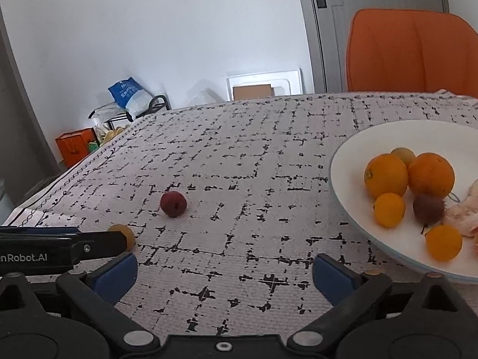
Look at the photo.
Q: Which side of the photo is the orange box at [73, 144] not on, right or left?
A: right
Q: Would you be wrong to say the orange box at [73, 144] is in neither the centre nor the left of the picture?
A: yes
